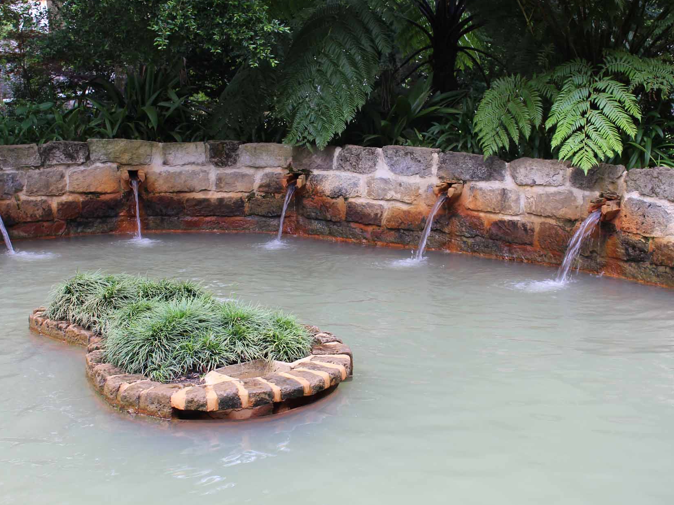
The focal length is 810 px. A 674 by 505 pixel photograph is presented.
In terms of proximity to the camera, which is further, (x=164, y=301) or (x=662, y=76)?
(x=662, y=76)

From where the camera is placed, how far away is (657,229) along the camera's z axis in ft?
19.5

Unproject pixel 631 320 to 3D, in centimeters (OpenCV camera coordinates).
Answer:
(184, 42, 505)

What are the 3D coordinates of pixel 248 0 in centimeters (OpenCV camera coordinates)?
(-76, -217, 695)

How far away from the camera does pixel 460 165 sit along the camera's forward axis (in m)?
7.08

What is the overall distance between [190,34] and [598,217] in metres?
3.74

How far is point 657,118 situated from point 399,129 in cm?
228

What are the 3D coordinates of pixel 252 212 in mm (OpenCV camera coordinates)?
(-852, -402, 8174)

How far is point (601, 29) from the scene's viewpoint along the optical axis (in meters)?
6.83

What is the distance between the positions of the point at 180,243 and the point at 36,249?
1.26 meters

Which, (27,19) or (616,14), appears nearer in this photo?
(616,14)

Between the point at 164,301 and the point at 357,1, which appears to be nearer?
the point at 164,301

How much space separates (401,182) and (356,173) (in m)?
0.49

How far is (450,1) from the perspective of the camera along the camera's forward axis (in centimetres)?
808

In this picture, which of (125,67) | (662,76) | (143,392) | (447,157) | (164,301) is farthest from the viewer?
(125,67)

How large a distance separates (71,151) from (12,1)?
3.28m

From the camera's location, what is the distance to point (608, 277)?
6.27 m

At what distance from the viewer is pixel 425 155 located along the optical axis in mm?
7233

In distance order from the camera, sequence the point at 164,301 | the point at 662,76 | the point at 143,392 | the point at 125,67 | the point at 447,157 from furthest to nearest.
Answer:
the point at 125,67, the point at 447,157, the point at 662,76, the point at 164,301, the point at 143,392

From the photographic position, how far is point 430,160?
23.7 feet

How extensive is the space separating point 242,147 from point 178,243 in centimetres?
126

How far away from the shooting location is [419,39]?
877 centimetres

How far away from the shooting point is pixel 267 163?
8051 millimetres
